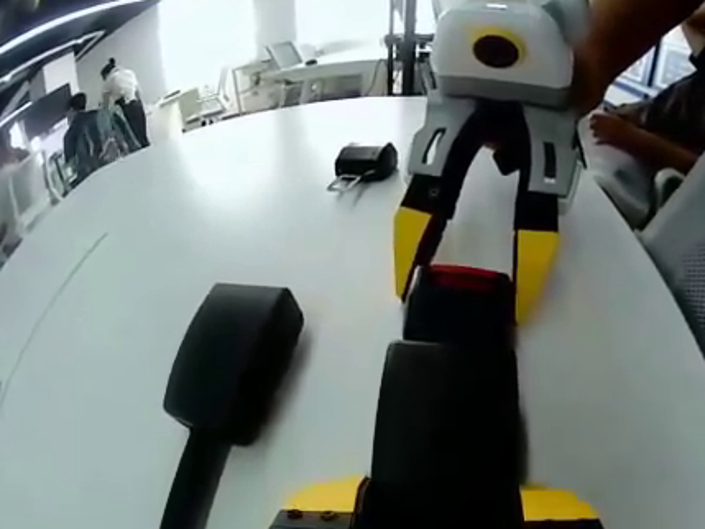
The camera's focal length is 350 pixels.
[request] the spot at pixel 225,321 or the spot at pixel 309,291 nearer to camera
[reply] the spot at pixel 225,321
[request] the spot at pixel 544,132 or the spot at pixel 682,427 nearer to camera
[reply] the spot at pixel 682,427
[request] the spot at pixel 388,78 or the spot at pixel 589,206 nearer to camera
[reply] the spot at pixel 589,206
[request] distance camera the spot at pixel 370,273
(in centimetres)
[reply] 20.8 cm
